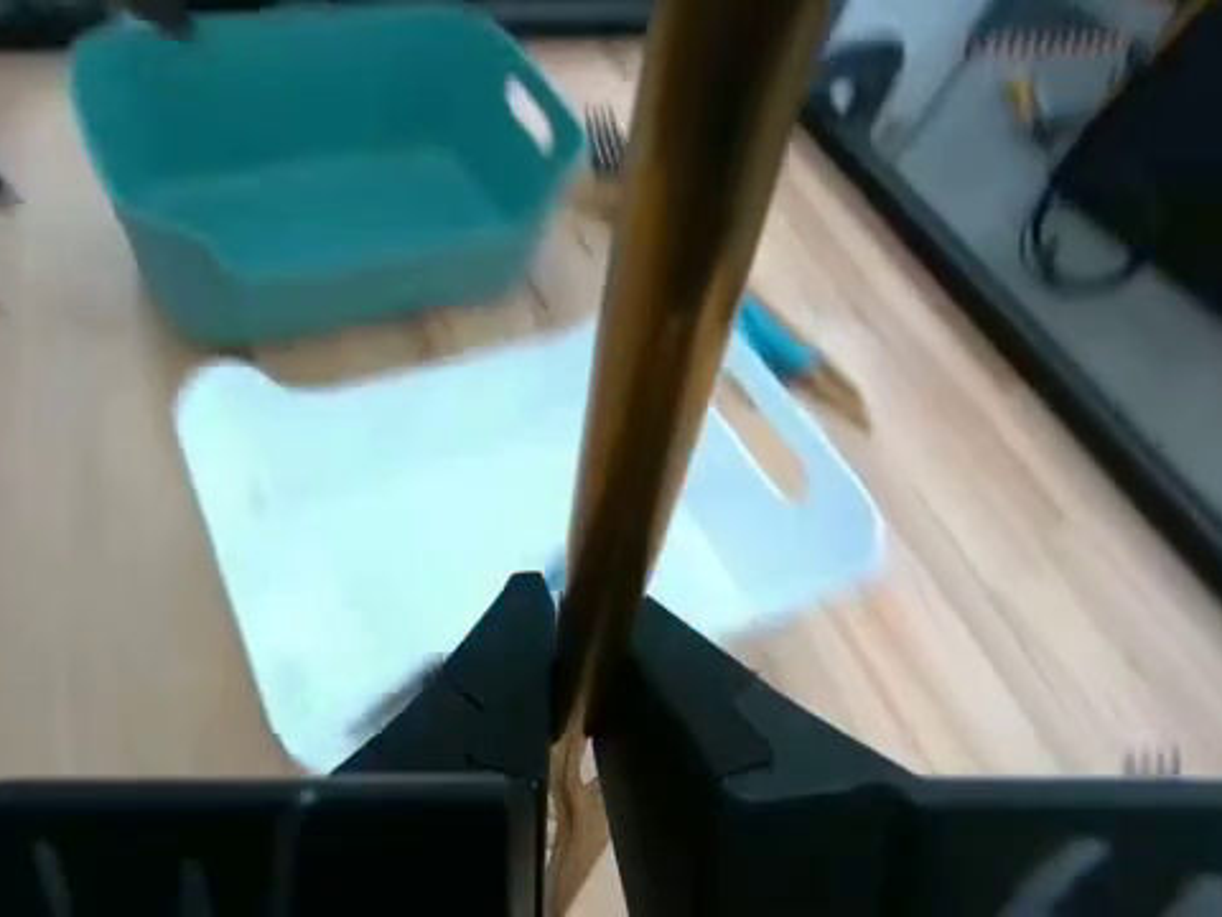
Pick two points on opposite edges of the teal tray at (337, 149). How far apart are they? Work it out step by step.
Actual size ~ 21.7 cm
Opposite edges: (109, 188), (581, 153)
Apparent size = sqrt((581 - 109)**2 + (188 - 153)**2) = 473 px
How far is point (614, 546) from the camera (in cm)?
7.3
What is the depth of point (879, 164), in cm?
52.4
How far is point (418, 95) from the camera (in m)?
0.441
